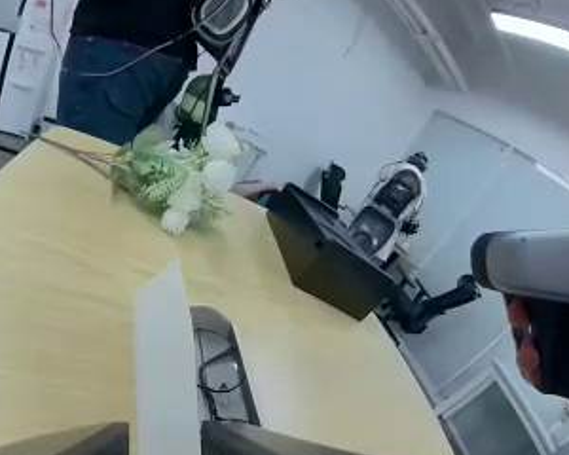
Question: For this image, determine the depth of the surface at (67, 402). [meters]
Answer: approximately 0.103 m

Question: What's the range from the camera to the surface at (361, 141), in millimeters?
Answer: approximately 3967 mm

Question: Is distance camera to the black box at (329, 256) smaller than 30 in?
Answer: yes

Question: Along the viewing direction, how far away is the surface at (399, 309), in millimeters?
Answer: approximately 2937 mm

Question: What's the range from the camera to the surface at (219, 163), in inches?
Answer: approximately 12.1 in

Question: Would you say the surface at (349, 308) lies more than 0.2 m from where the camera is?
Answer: yes

